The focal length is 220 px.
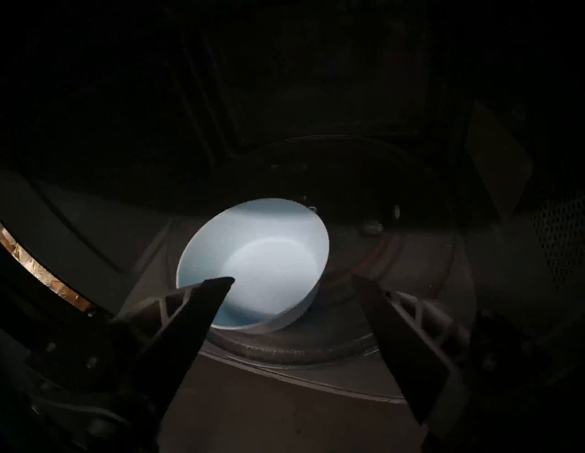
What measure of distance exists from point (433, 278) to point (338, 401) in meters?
0.13

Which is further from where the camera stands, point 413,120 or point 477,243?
point 413,120

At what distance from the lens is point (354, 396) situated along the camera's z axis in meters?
0.14

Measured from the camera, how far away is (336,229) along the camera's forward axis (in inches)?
9.22

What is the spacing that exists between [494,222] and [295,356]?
0.583ft

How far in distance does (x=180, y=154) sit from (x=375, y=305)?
323 millimetres

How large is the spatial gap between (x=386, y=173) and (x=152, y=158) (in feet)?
0.97

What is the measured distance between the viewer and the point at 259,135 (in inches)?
15.52

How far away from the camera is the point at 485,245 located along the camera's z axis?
15.2 cm

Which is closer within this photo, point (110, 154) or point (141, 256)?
point (110, 154)

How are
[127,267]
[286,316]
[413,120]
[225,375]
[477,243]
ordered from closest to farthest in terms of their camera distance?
[286,316]
[477,243]
[225,375]
[127,267]
[413,120]

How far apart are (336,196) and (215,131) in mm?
240

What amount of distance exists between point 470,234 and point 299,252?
0.507 feet

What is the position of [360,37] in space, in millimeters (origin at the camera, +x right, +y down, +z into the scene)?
(93, -242, 259)

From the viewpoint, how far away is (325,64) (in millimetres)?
296

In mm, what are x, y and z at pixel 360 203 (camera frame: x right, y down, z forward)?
(80, -20, 250)

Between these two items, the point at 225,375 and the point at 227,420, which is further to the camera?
the point at 225,375

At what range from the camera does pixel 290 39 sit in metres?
0.28

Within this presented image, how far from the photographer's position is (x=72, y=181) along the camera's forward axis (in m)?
0.17

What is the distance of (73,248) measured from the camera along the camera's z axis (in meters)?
0.18

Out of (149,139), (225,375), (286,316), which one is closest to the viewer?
(286,316)

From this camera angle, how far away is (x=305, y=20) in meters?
0.26

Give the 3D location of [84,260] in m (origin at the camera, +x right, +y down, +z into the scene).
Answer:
(-0.203, 0.040, 0.188)
